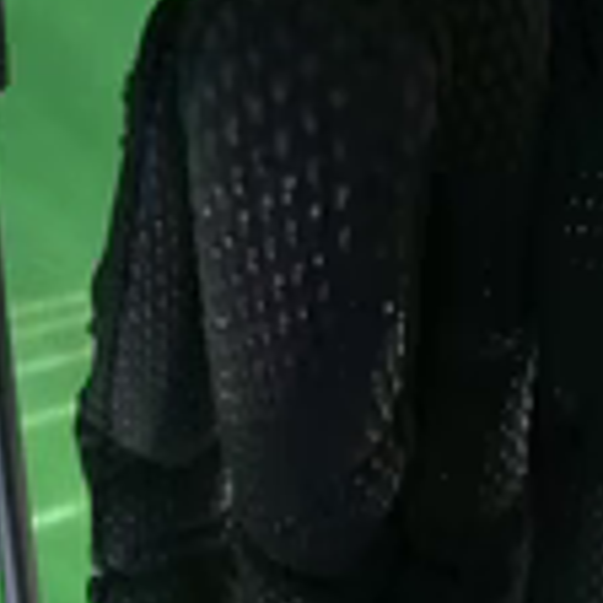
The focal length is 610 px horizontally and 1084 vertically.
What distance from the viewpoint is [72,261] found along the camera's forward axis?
44.80 inches

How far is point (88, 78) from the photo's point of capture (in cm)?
111.9

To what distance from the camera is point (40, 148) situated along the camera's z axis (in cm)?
110.9

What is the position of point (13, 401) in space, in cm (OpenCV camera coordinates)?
(-16.3, 3.3, 36.1)

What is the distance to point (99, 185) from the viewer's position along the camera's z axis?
1.140m

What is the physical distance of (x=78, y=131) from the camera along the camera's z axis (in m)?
1.122

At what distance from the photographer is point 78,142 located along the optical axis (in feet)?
3.687

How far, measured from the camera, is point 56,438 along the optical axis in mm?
1154

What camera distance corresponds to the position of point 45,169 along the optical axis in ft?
3.654

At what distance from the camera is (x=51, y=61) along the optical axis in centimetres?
110.3
